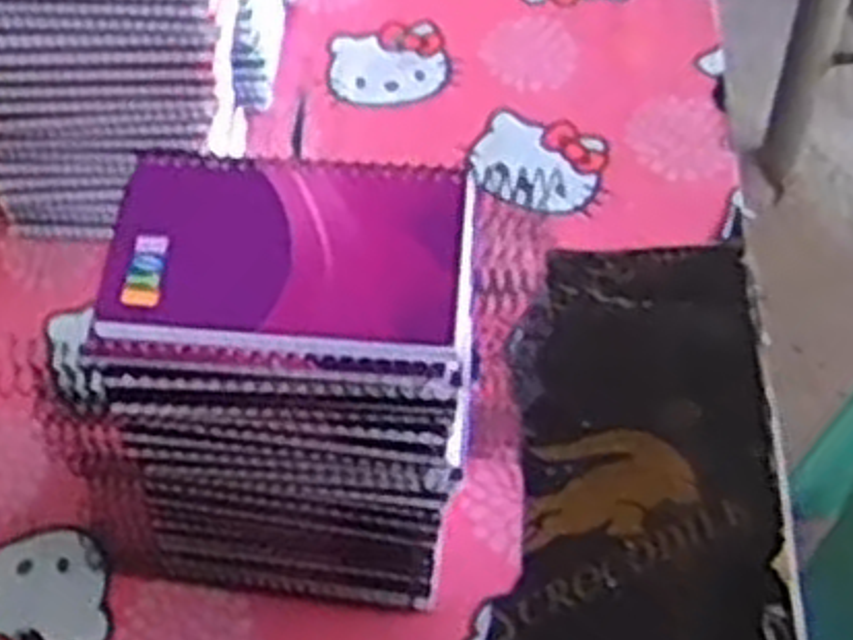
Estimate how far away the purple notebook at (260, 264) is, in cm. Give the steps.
Endpoints: (105, 259), (471, 274)
True size: about 13.5 cm
Size in pixels = sqrt((471 - 105)^2 + (274 - 259)^2) = 366 px
Focal length: about 1330 px
Distance from the camera = focal length * true size / size in pixels = 1330 * 13.5 / 366 = 49.1 cm
